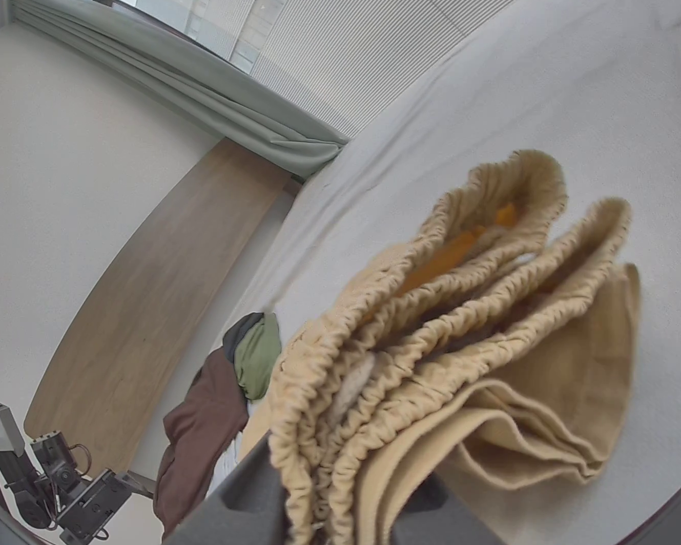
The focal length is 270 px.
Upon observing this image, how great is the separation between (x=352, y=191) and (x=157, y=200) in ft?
2.931

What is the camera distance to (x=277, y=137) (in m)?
1.060

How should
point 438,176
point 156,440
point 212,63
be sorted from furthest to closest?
1. point 212,63
2. point 156,440
3. point 438,176

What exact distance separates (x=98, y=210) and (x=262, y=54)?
95.7cm

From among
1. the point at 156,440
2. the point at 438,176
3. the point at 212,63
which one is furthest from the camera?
the point at 212,63

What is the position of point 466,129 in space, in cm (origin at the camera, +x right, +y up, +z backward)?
(16.6, 18.7, -30.5)

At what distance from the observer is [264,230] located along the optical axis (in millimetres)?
1152

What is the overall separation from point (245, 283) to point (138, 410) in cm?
61.1

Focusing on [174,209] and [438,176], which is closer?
[438,176]

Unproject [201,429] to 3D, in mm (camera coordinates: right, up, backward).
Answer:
(-226, -259, -364)

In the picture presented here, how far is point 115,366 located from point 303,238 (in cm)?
75.0

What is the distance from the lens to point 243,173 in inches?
45.57

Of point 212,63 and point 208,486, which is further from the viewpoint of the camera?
point 212,63

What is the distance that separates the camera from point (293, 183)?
4.296 ft

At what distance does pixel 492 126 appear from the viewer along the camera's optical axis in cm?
25.7

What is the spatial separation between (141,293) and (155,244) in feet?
0.627

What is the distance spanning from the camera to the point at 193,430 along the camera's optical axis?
371 mm

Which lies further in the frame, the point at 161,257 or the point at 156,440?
the point at 161,257

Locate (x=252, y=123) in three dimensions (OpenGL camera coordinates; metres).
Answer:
(-0.377, 0.646, -1.024)

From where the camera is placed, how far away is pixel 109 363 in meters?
0.661

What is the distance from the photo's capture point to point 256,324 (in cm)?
47.7

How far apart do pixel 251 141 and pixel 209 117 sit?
0.232m

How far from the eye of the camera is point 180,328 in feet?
2.716
